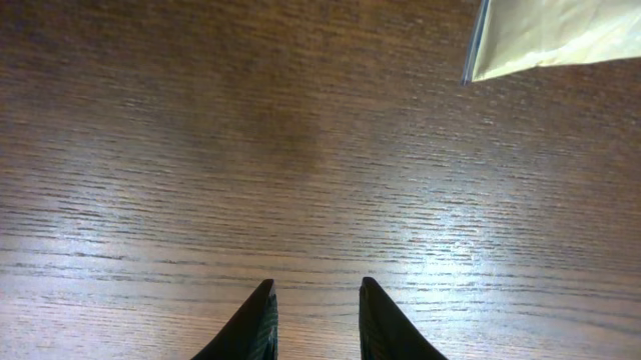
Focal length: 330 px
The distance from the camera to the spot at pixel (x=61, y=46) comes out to 3.6 inches.
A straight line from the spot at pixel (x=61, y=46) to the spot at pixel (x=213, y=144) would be 1.9 inches long.
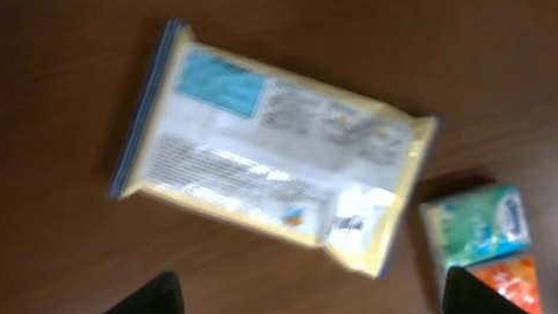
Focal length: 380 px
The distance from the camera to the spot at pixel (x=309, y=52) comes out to 12.2 inches.
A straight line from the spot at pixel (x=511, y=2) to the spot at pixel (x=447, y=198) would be 6.9 inches long.
